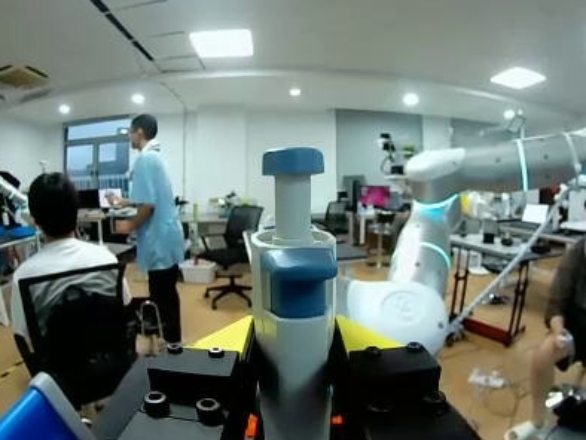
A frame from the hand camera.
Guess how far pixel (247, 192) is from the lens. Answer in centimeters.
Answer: 524.8 cm
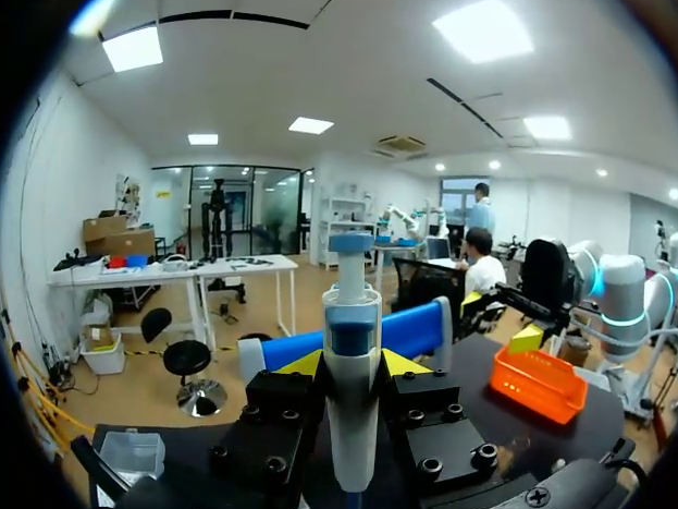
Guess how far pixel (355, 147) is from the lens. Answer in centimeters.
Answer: 444.3 cm
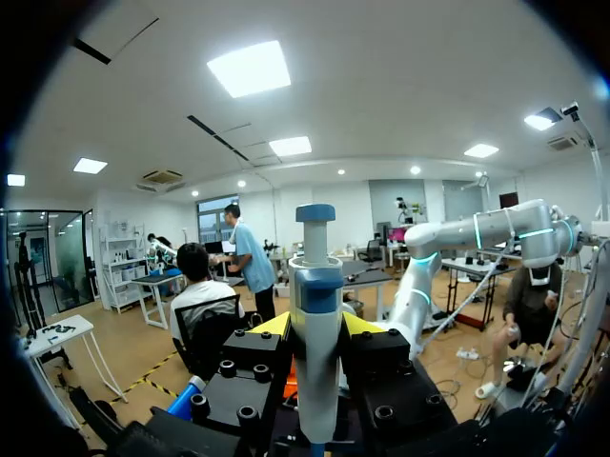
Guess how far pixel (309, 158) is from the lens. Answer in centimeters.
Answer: 369.5 cm
